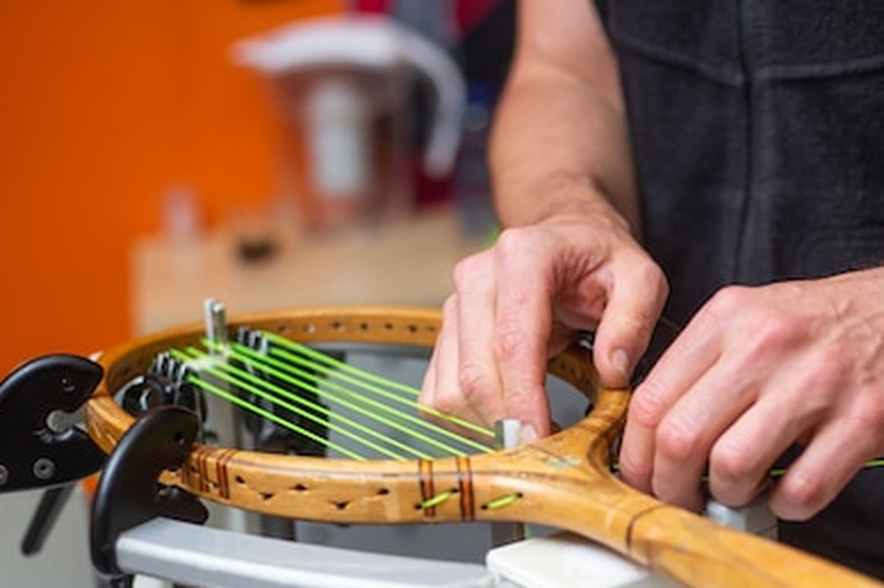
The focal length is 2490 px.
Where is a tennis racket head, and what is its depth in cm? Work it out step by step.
Pixel: (377, 482)
Endpoints: (89, 404), (609, 468)
Apparent size = √((609 - 89)² + (468 - 404)²) = 524 px
Physical size ≈ 24.8 cm
Distance from the camera = focal length × physical size / apparent size = 2490 × 24.8 / 524 = 117.8 cm
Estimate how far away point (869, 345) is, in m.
1.20
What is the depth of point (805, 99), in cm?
155.6
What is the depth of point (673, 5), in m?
1.61
